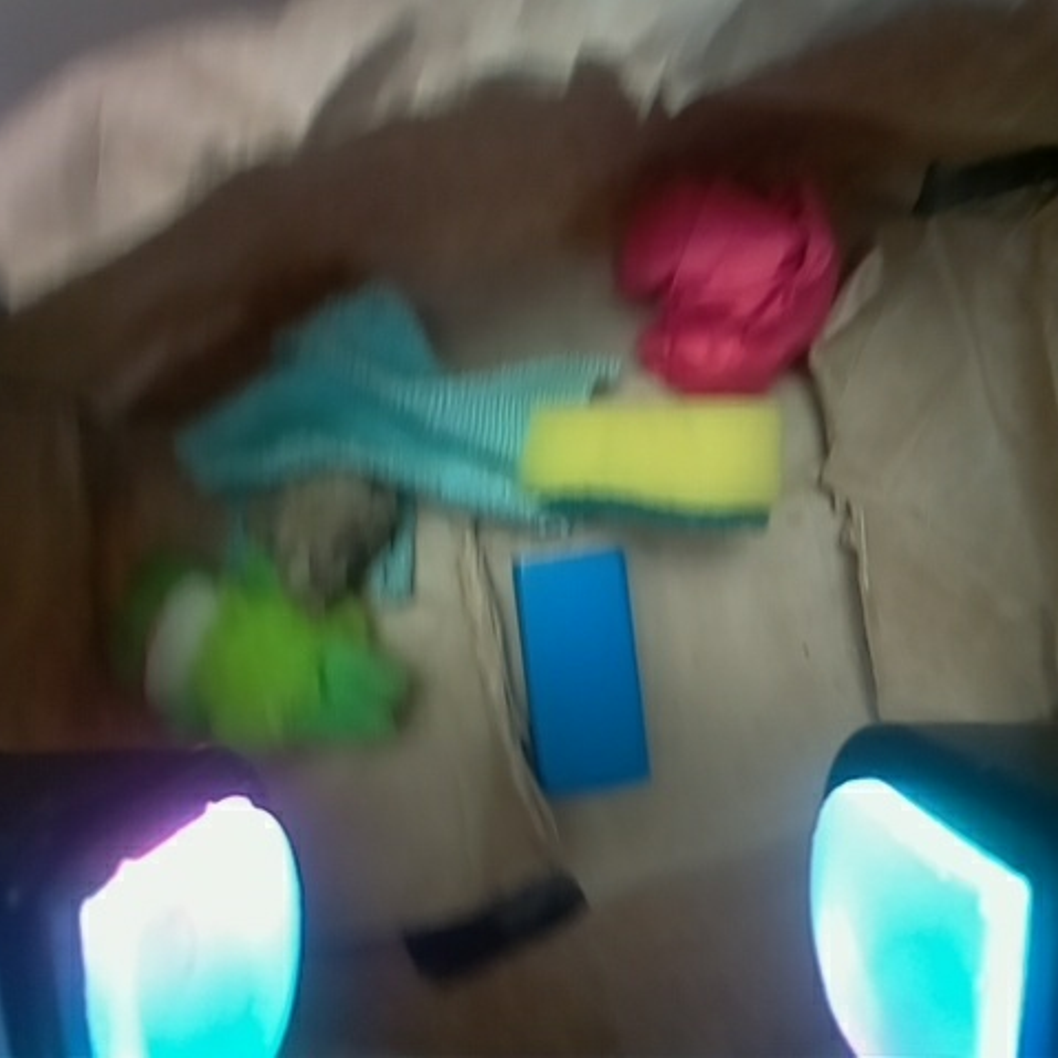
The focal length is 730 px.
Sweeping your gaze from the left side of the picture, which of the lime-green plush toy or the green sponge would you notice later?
the green sponge
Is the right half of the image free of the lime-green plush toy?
yes
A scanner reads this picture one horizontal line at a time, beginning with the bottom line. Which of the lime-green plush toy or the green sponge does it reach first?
the lime-green plush toy
